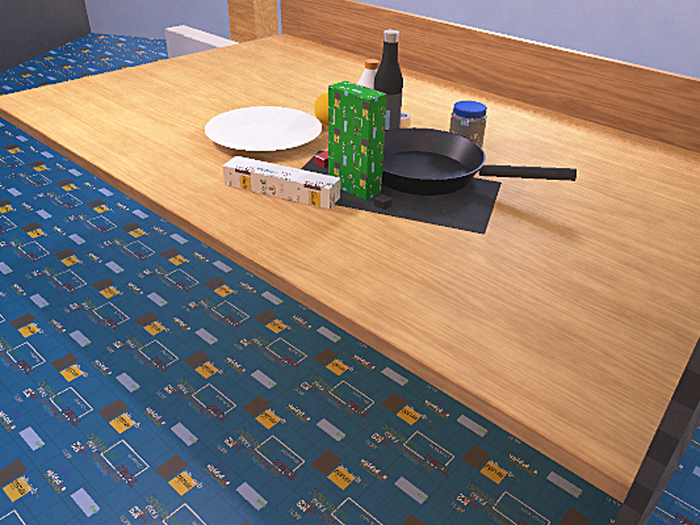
When the point at (251, 64) and the bottle at (390, 79) are compared by distance to the camera, the closer is the bottle at (390, 79).
From the point at (506, 172) to the pan at (445, 162) it is 0.16 m.
In the comparison between the point at (325, 193) and the jar at (469, 121), the closer to the camera is the point at (325, 193).
Relative to the camera, the pan at (445, 162) sits at a depth of 1.22 m.
